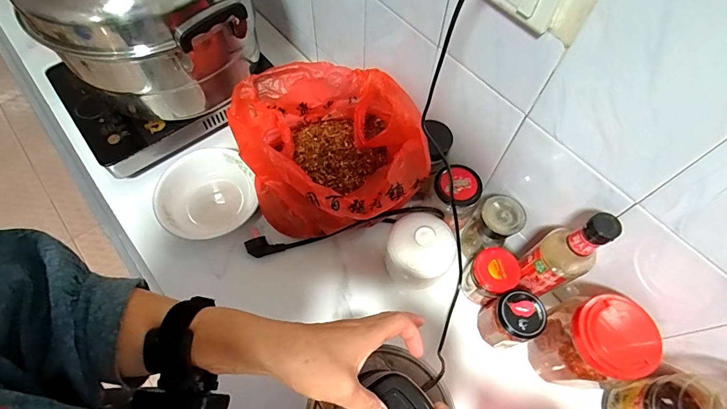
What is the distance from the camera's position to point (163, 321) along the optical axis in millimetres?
299

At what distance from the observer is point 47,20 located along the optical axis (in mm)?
502

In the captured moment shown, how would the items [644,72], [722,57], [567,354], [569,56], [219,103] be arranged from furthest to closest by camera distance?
1. [219,103]
2. [567,354]
3. [569,56]
4. [644,72]
5. [722,57]

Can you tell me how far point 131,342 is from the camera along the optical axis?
11.59 inches

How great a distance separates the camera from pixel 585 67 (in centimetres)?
37.3

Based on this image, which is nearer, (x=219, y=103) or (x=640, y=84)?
(x=640, y=84)

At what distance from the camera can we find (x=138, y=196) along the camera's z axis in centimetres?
68.7

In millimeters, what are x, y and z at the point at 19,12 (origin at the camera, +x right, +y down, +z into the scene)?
(-453, -254, 515)

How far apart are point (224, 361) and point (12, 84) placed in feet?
6.336

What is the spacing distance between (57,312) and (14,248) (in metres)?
0.084

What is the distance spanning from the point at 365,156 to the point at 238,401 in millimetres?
403

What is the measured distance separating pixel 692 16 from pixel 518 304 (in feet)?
1.189

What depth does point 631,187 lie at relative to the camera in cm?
41.1

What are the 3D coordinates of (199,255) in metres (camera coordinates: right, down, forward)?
(-0.276, 0.085, 0.656)

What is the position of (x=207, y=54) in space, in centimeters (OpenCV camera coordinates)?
(-26.2, -25.3, 65.7)

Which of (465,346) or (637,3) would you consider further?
(465,346)

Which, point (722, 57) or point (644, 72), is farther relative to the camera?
point (644, 72)

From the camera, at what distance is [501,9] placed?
0.396 meters

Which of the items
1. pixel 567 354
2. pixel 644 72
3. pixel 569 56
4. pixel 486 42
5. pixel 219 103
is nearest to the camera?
pixel 644 72

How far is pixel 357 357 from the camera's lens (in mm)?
311

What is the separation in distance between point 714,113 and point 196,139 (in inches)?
28.72

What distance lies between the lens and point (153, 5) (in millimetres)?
498

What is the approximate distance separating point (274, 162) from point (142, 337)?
28.8 centimetres
